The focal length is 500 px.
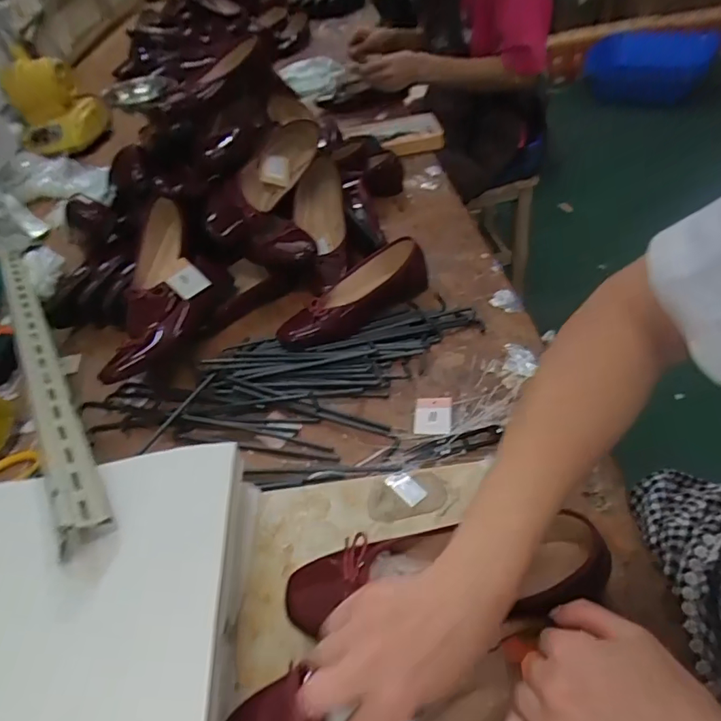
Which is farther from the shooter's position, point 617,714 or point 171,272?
point 171,272

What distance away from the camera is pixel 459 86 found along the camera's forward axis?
99.7 centimetres

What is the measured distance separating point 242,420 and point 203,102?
17.52 inches

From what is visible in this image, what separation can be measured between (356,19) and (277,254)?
110.0 centimetres

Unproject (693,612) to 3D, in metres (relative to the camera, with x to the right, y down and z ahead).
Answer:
(0.249, 0.188, 0.374)

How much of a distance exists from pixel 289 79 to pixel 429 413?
3.234 ft

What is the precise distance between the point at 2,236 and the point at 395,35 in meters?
0.89

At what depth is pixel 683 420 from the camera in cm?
55.2

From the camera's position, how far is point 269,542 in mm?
455

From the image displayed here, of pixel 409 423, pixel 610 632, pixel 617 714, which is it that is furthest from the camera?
pixel 409 423

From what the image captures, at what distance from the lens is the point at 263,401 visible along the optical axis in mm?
586

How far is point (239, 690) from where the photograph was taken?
38.1 cm

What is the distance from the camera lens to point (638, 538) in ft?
1.40

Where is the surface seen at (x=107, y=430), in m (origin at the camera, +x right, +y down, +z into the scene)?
(-0.302, 0.083, 0.596)

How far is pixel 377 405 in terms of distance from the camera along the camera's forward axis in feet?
1.86

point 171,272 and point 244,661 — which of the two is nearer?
point 244,661

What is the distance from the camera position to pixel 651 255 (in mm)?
314

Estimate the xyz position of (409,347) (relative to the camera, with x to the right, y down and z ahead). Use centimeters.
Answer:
(6.2, -1.7, 62.5)

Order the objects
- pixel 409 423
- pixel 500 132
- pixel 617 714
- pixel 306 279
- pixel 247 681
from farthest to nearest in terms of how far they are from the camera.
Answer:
pixel 500 132 > pixel 306 279 > pixel 409 423 > pixel 247 681 > pixel 617 714

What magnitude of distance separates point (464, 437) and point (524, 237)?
41.57 inches

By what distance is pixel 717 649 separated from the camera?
33.7cm

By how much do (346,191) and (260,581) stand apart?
0.61 metres

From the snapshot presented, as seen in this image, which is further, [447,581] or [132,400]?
[132,400]
